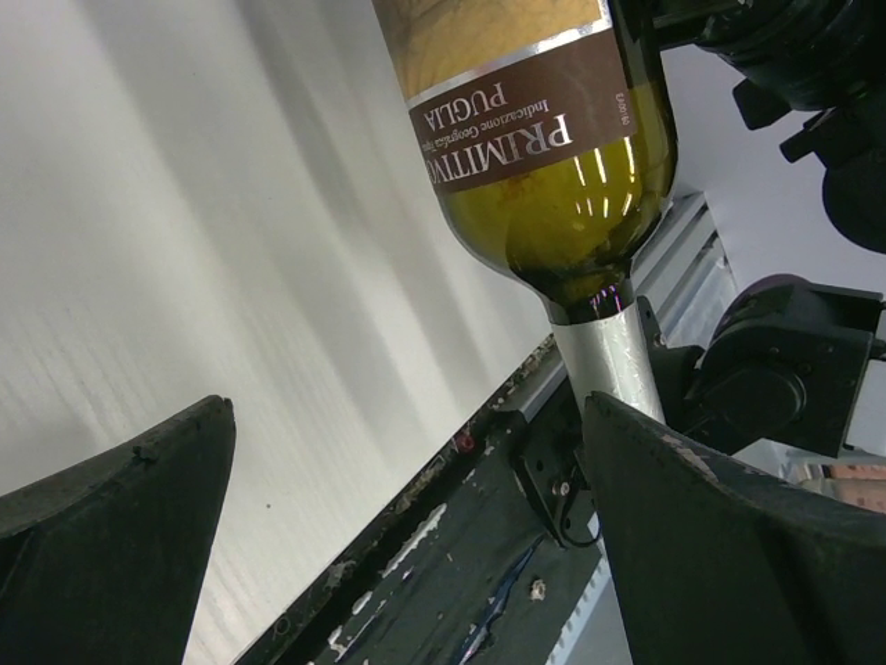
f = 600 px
> What distance lies between the wine bottle at (x=529, y=75) and the tips of the gripper? [centimetres]
Approx. 8.9 cm
> Is my end effector aligned on the brown label at (x=541, y=110) inside 2.7 cm?
Nope
> Report the distance the brown label at (x=541, y=110) lies ahead of the fingertips along the gripper's heading. [centimetres]
Approx. 6.0 cm
